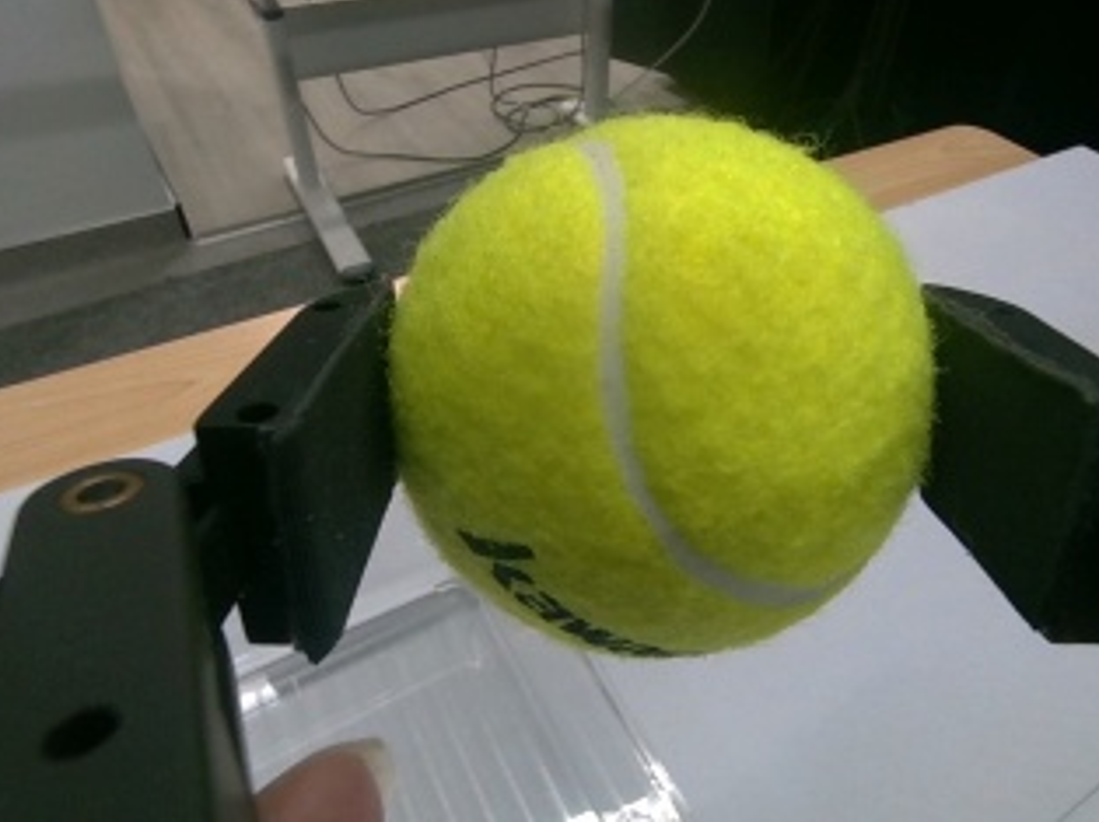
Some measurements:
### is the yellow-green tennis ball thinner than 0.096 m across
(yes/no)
Yes.

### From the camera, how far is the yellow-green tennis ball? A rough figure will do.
Approximately 0.08 m.

